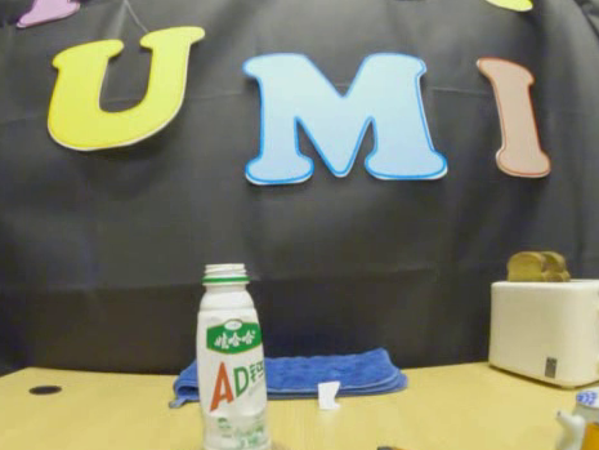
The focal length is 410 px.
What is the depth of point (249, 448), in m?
0.337
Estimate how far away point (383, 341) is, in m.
0.728
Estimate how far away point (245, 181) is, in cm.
71.9
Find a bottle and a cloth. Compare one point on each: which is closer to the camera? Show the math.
Bottle: pixel (235, 371), depth: about 33.0 cm
Cloth: pixel (305, 374), depth: about 61.8 cm
Compare the depths: 33.0 < 61.8
Closer: bottle
